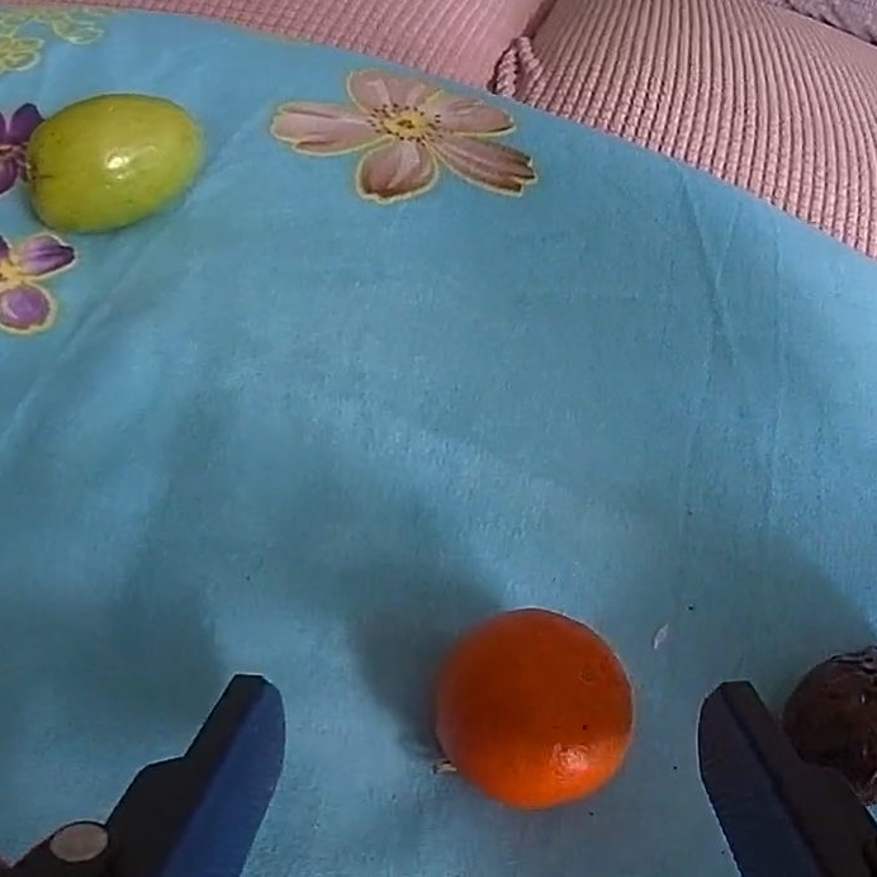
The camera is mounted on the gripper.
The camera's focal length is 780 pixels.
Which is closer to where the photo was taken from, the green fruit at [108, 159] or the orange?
The orange.

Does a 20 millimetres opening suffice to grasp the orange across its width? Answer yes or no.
No.

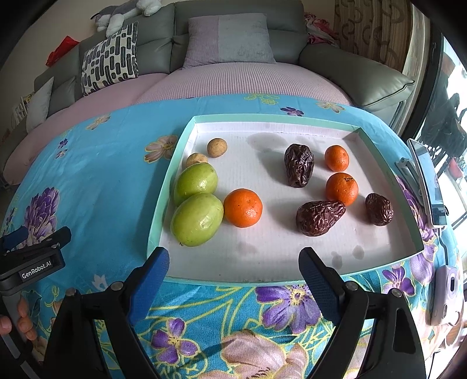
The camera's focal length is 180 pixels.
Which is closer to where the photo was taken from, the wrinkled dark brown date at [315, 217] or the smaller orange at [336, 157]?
The wrinkled dark brown date.

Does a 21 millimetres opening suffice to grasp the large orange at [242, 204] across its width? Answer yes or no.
No.

